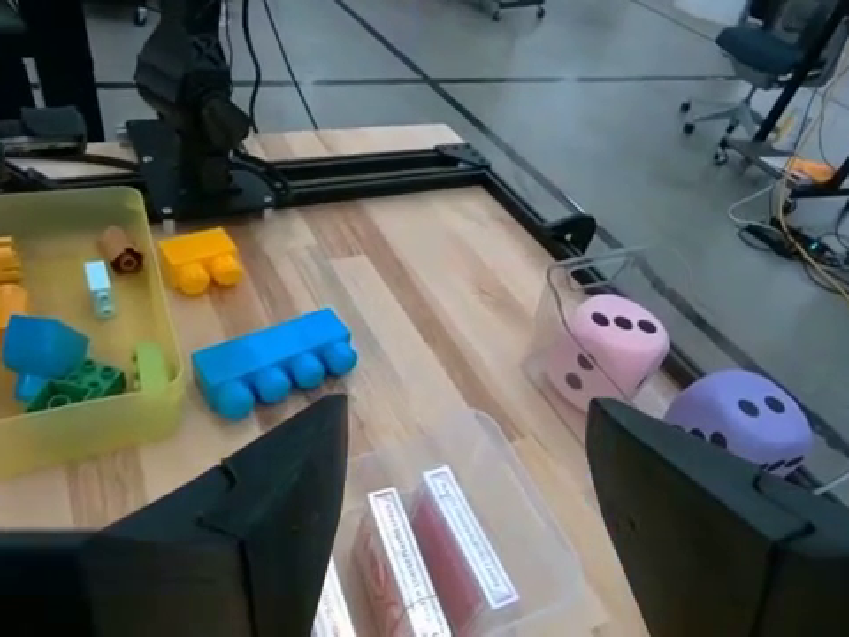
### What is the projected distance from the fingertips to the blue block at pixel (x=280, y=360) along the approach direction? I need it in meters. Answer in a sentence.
The along-axis distance from the fingertips to the blue block at pixel (x=280, y=360) works out to 0.329 m.

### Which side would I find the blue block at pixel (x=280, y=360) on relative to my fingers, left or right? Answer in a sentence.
In this image, the blue block at pixel (x=280, y=360) sits on the gripper's left.

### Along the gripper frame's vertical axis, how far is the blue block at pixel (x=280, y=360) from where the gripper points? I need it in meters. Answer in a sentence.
The TCP, moving up or down in the tool frame to center on the blue block at pixel (x=280, y=360), needs to go 0.137 m down.

